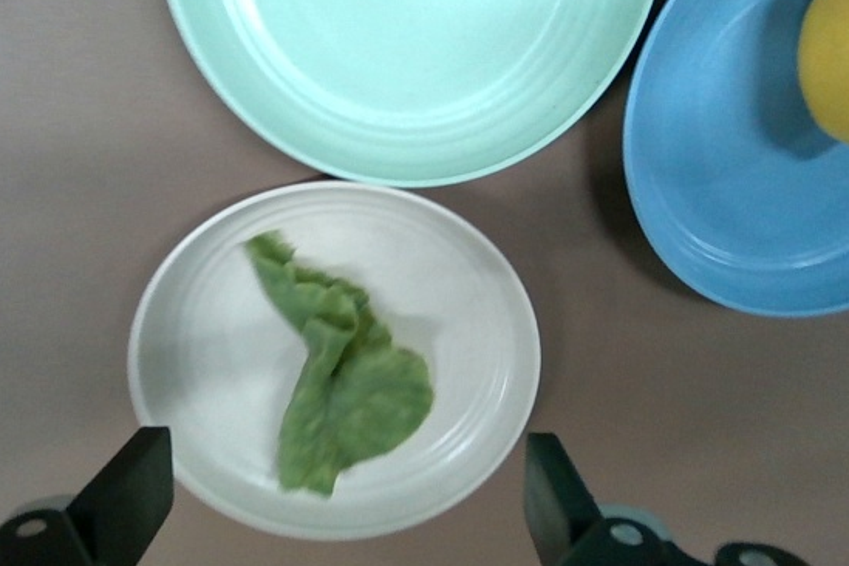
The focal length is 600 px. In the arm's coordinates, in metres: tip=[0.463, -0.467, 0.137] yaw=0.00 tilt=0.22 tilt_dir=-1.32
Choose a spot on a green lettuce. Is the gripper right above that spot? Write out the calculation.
Green lettuce: pixel (362, 396)
Spot straight below the gripper: (349, 278)
Error right in the picture ≈ 0.004 m
Error up in the picture ≈ -0.060 m
Picture right, in the arm's axes = (cos(yaw), sin(yaw)) = (cos(0.00), sin(0.00)) = (1.000, 0.000)
Picture up, in the arm's axes = (-sin(yaw), cos(yaw)) = (0.000, 1.000)
Move = error right × picture right + error up × picture up = 0.004 × (1.000, 0.000) + (-0.060) × (0.000, 1.000) = (0.004, -0.060) m
New position = tip + move = (0.463, -0.467) + (0.004, -0.060) = (0.467, -0.527) m
Length of the move = √(0.004² + (-0.060)²) = 0.060 m
Lined up (within 0.02 m)? 0.060 ≥ 0.02, so no
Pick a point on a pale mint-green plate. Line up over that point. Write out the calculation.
Pale mint-green plate: pixel (407, 19)
Spot straight below the gripper: (349, 278)
Error right in the picture ≈ 0.030 m
Error up in the picture ≈ 0.120 m
Picture right, in the arm's axes = (cos(yaw), sin(yaw)) = (cos(0.00), sin(0.00)) = (1.000, 0.000)
Picture up, in the arm's axes = (-sin(yaw), cos(yaw)) = (0.000, 1.000)
Move = error right × picture right + error up × picture up = 0.030 × (1.000, 0.000) + 0.120 × (0.000, 1.000) = (0.030, 0.120) m
New position = tip + move = (0.463, -0.467) + (0.030, 0.120) = (0.493, -0.347) m
Length of the move = √(0.030² + 0.120²) = 0.124 m
Lined up to begin with (within 0.02 m)? 0.124 ≥ 0.02, so no
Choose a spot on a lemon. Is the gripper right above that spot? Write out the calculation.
Lemon: pixel (837, 42)
Spot straight below the gripper: (349, 278)
Error right in the picture ≈ 0.195 m
Error up in the picture ≈ 0.106 m
Picture right, in the arm's axes = (cos(yaw), sin(yaw)) = (cos(0.00), sin(0.00)) = (1.000, 0.000)
Picture up, in the arm's axes = (-sin(yaw), cos(yaw)) = (0.000, 1.000)
Move = error right × picture right + error up × picture up = 0.195 × (1.000, 0.000) + 0.106 × (0.000, 1.000) = (0.195, 0.106) m
New position = tip + move = (0.463, -0.467) + (0.195, 0.106) = (0.658, -0.361) m
Length of the move = √(0.195² + 0.106²) = 0.222 m
Lined up (within 0.02 m)? 0.222 ≥ 0.02, so no
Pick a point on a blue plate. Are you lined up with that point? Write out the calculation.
Blue plate: pixel (755, 204)
Spot straight below the gripper: (349, 278)
Error right in the picture ≈ 0.206 m
Error up in the picture ≈ 0.028 m
Picture right, in the arm's axes = (cos(yaw), sin(yaw)) = (cos(0.00), sin(0.00)) = (1.000, 0.000)
Picture up, in the arm's axes = (-sin(yaw), cos(yaw)) = (0.000, 1.000)
Move = error right × picture right + error up × picture up = 0.206 × (1.000, 0.000) + 0.028 × (0.000, 1.000) = (0.206, 0.028) m
New position = tip + move = (0.463, -0.467) + (0.206, 0.028) = (0.669, -0.439) m
Length of the move = √(0.206² + 0.028²) = 0.208 m
Lined up (within 0.02 m)? 0.208 ≥ 0.02, so no
